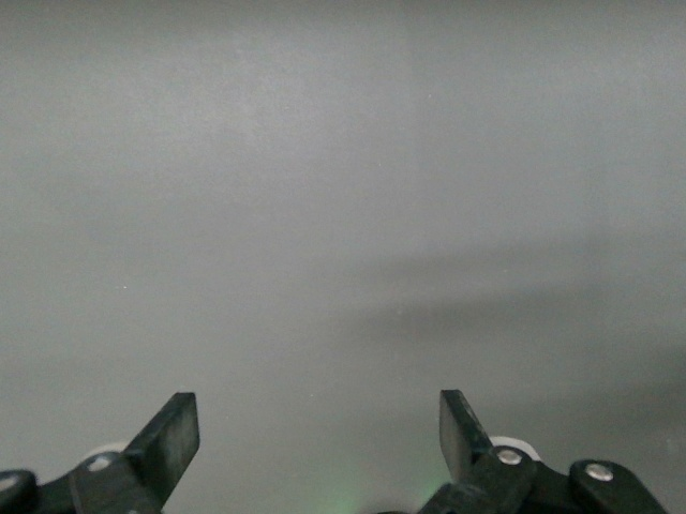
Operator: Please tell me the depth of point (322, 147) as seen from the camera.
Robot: ~541 mm.
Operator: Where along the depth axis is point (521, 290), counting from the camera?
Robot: ~584 mm.
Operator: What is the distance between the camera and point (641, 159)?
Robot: ~544 mm.
